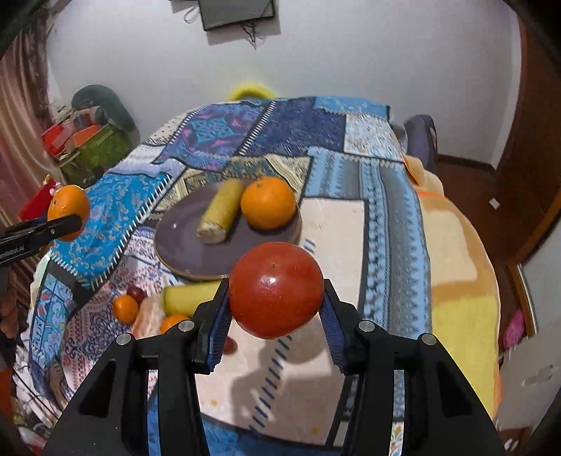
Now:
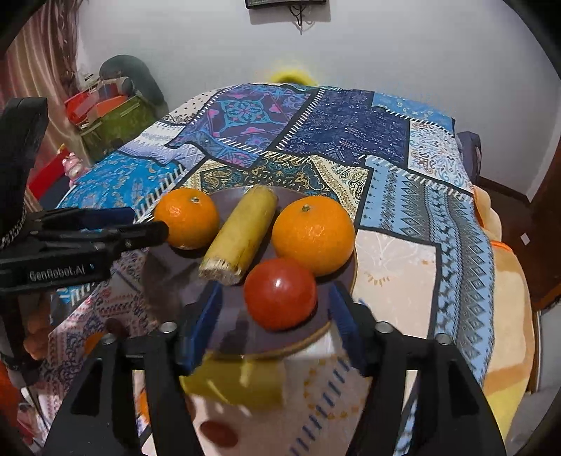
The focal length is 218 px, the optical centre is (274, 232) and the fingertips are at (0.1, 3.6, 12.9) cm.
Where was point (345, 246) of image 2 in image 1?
[288, 204]
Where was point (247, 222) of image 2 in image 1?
[225, 200]
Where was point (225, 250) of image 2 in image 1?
[213, 216]
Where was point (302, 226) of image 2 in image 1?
[258, 196]
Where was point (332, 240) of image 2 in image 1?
[277, 200]
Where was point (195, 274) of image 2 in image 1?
[194, 238]
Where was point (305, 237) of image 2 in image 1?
[261, 202]
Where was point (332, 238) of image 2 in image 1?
[277, 198]
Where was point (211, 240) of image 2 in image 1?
[202, 214]
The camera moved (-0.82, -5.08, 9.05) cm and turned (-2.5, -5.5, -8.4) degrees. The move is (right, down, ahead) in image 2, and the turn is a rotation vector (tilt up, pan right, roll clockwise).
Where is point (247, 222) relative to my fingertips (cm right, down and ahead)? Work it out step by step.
Match in image 1: (225, 200)
Lens distortion: small
Corrected for the turn = (225, 200) rotated by (2.5, 5.5, 8.4) degrees = (252, 186)
Parallax in y = 186 - 222 = -36 px
Pixels from centre = 186 - 232 = -46 px
Depth = (focal length * move down - pixels from centre * move ahead) / parallax = (218 * (-5.08) - (-46) * 9.05) / (-36) = (-1107.44 - (-416.3)) / (-36) = -691.14 / (-36) = 19.2 cm
Right of the camera = (x - centre x) * depth / focal length = (247 - 274) * 19.2 / 218 = -2.4 cm
Down from the camera = (y - centre y) * depth / focal length = (222 - 232) * 19.2 / 218 = -0.9 cm
From the fingertips = (right, down, depth) - fingertips = (-2.4, -0.9, 19.2) - (0.1, 3.6, 12.9) = (-2.5, -4.5, 6.3) cm
Between the fingers? no
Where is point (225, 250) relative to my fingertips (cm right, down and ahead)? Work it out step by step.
Match in image 1: (213, 216)
Lens distortion: small
Corrected for the turn = (213, 216) rotated by (2.5, 5.5, 8.4) degrees = (238, 200)
Parallax in y = 200 - 250 = -50 px
Pixels from centre = 200 - 232 = -32 px
Depth = (focal length * move down - pixels from centre * move ahead) / parallax = (218 * (-5.08) - (-32) * 9.05) / (-50) = (-1107.44 - (-289.6)) / (-50) = -817.84 / (-50) = 16.4 cm
Right of the camera = (x - centre x) * depth / focal length = (225 - 274) * 16.4 / 218 = -3.7 cm
Down from the camera = (y - centre y) * depth / focal length = (250 - 232) * 16.4 / 218 = 1.4 cm
From the fingertips = (right, down, depth) - fingertips = (-3.7, 1.4, 16.4) - (0.1, 3.6, 12.9) = (-3.8, -2.2, 3.5) cm
Between the fingers? no
